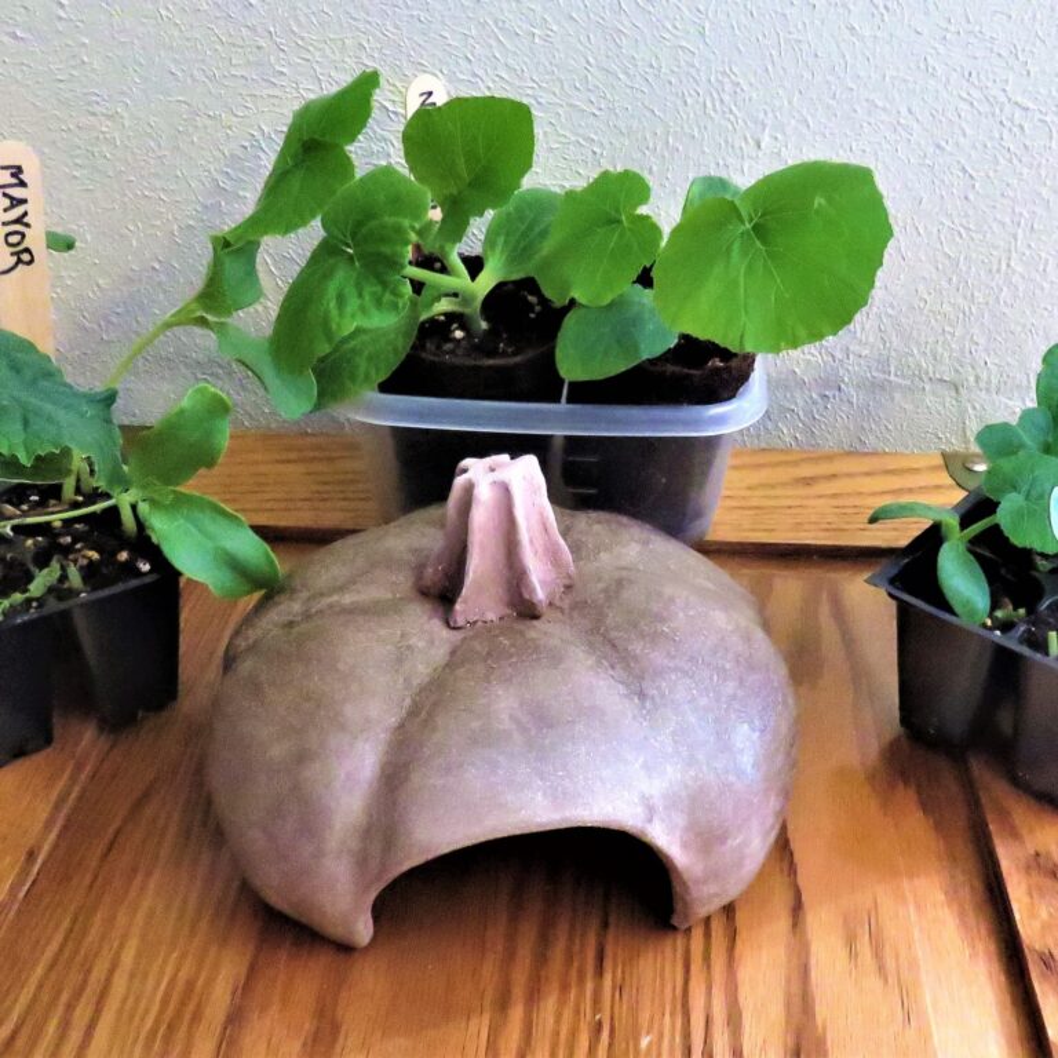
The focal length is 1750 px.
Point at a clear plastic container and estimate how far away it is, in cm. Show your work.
Pixel: (566, 449)
Edges: (368, 445), (728, 453)
Apparent size = √((728 - 368)² + (453 - 445)²) = 360 px
Actual size ≈ 15.3 cm
Distance = focal length × actual size / apparent size = 1750 × 15.3 / 360 = 74.4 cm
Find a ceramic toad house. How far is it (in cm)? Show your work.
Pixel: (498, 704)
Edges: (212, 733), (787, 679)
Apparent size = √((787 - 212)² + (733 - 679)²) = 578 px
Actual size ≈ 20.2 cm
Distance = focal length × actual size / apparent size = 1750 × 20.2 / 578 = 61.2 cm
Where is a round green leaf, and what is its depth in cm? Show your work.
Pixel: (776, 258)
Edges: (660, 313), (883, 208)
Apparent size = √((883 - 660)² + (313 - 208)²) = 246 px
Actual size ≈ 8.7 cm
Distance = focal length × actual size / apparent size = 1750 × 8.7 / 246 = 61.9 cm
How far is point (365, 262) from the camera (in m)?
0.643
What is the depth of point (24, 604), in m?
0.667
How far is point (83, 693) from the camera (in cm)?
72.0
